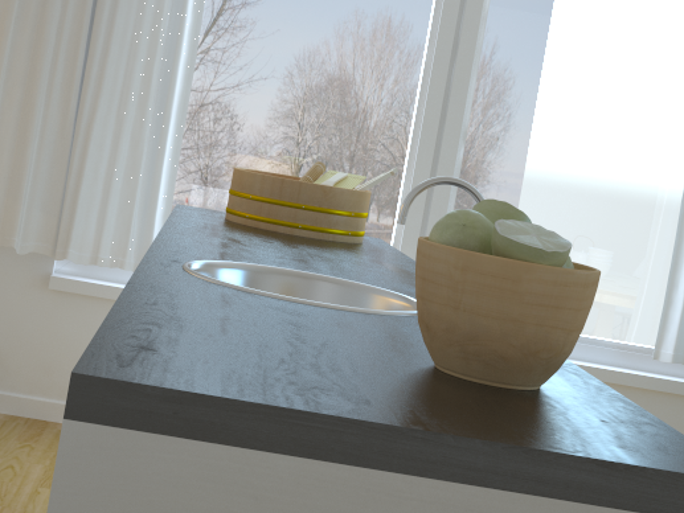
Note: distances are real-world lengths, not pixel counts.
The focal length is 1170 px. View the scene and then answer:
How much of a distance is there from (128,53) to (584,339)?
6.79ft

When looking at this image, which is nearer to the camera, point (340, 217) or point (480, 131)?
point (340, 217)

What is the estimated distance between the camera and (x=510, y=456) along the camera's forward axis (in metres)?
1.03

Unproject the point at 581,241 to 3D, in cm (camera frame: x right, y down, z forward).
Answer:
(93, -6, 465)

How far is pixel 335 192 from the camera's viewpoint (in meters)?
2.98

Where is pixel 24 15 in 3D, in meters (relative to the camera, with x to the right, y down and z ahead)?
(-1.17, -0.88, 4.19)

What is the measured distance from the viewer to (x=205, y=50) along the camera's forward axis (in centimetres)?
442

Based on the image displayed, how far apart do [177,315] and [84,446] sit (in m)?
0.40

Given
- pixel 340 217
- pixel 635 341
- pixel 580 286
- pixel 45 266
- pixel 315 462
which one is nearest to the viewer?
pixel 315 462

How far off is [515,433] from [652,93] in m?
3.78

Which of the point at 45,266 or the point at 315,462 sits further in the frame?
the point at 45,266

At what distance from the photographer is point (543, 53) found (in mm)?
4555

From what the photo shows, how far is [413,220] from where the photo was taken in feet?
14.9

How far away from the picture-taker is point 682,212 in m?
4.55

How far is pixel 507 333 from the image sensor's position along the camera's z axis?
126cm

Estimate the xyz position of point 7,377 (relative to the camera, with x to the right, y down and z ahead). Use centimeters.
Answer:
(-125, 45, 438)

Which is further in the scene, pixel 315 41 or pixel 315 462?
pixel 315 41

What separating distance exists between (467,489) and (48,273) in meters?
3.54

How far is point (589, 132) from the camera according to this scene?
461 centimetres

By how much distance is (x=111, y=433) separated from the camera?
3.26 ft

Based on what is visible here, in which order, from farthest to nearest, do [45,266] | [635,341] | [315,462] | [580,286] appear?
[635,341], [45,266], [580,286], [315,462]

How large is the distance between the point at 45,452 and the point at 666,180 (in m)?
2.55

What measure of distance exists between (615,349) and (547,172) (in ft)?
2.41
